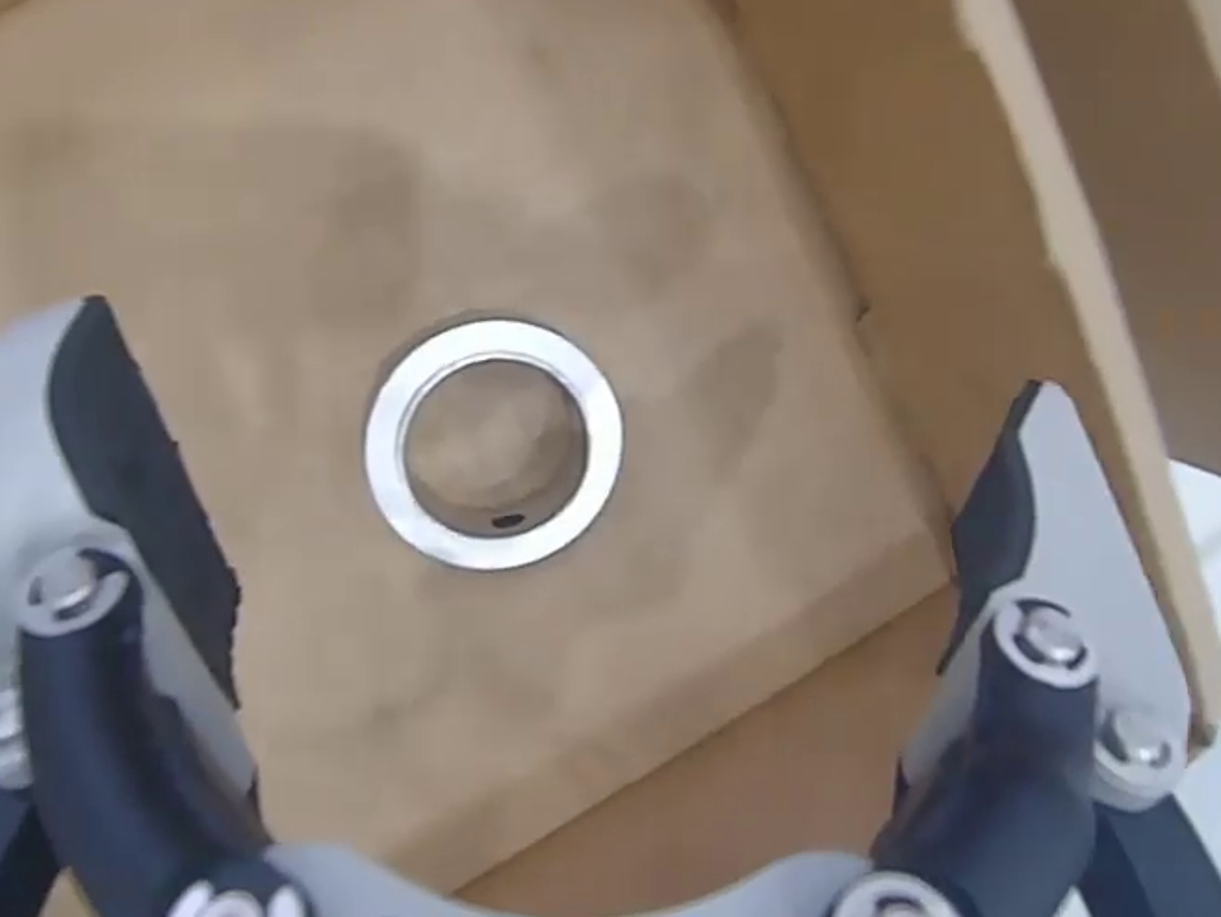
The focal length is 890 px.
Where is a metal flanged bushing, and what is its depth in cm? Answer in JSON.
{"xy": [524, 531], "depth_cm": 17.3}
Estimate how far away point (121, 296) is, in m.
0.163
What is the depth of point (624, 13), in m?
0.170
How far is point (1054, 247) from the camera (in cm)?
12.6
